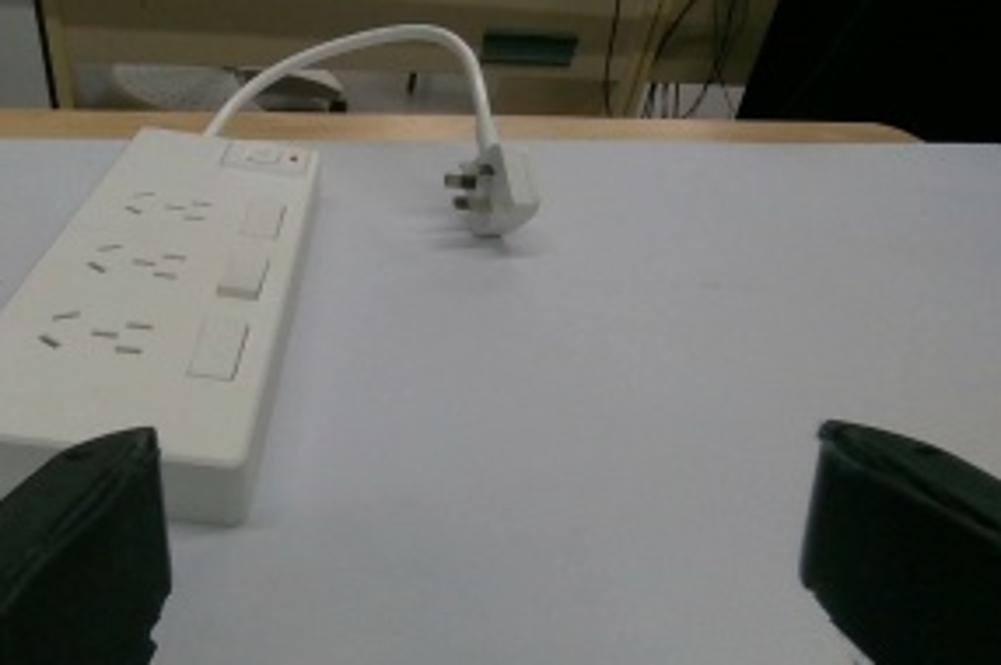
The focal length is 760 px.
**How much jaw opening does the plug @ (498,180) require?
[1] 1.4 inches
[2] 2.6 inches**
1

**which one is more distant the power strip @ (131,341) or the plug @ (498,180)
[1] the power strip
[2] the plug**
2

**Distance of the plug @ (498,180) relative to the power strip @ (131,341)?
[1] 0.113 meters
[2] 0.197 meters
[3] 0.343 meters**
2

